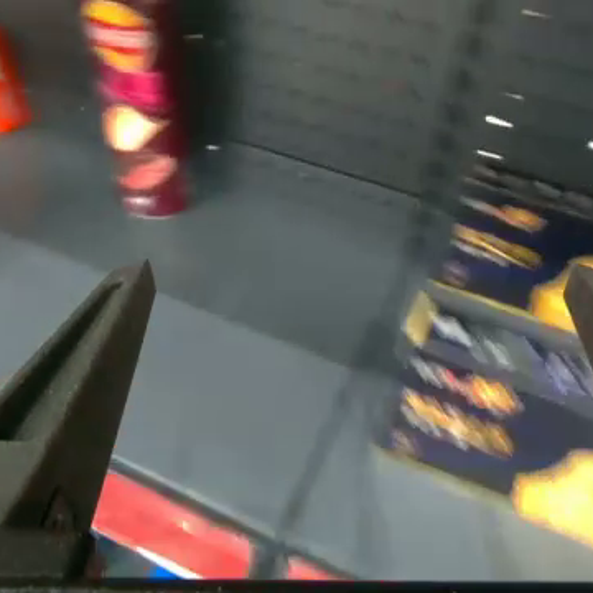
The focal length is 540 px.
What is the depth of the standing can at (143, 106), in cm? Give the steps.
Real span ≈ 6.1 cm
Endpoints: (103, 111), (182, 102)
Apparent span = √((182 − 103)² + (111 − 102)²) = 80 px
Distance from the camera = focal length × real span ÷ apparent span = 540 × 6.1 ÷ 80 = 41.2 cm
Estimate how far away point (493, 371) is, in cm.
28.6
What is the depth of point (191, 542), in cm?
31.8
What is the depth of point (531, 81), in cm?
38.3
